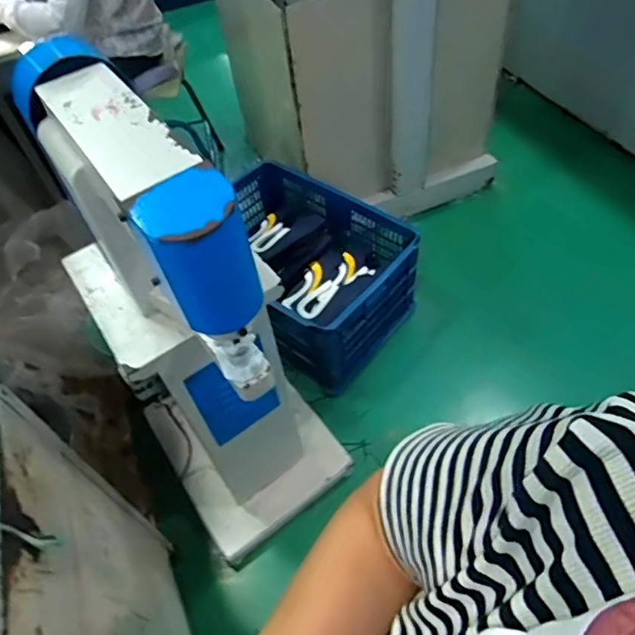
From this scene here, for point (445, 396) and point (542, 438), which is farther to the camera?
point (445, 396)

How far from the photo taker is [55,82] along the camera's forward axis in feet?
2.07

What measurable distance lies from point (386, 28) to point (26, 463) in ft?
4.06

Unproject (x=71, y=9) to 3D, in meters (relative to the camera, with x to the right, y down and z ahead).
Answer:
(-0.603, -0.756, 1.255)

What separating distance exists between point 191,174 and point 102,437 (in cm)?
98.1

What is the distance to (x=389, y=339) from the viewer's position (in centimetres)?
148.1

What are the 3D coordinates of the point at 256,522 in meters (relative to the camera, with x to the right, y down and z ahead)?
(-0.134, 0.448, 1.231)

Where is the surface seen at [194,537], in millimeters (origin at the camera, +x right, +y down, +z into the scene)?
(-286, 506, 1299)

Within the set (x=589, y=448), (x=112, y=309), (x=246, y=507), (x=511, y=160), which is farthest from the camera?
(x=511, y=160)

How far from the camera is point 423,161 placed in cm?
169.7

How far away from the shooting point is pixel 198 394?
92.5 cm

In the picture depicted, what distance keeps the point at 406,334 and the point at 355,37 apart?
0.80m

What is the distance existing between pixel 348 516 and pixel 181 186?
1.061 ft

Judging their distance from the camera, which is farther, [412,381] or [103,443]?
[412,381]

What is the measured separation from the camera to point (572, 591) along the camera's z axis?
0.21 meters

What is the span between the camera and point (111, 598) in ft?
2.45

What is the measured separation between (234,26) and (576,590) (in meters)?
1.72

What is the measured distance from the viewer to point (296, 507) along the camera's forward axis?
4.100 ft

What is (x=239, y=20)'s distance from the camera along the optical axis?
1.51 m

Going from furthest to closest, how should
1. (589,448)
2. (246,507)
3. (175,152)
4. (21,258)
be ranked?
(21,258) → (246,507) → (175,152) → (589,448)

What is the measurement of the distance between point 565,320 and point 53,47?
198.8 cm

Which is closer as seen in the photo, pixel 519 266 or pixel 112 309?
pixel 112 309

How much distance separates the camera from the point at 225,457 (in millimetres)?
1229
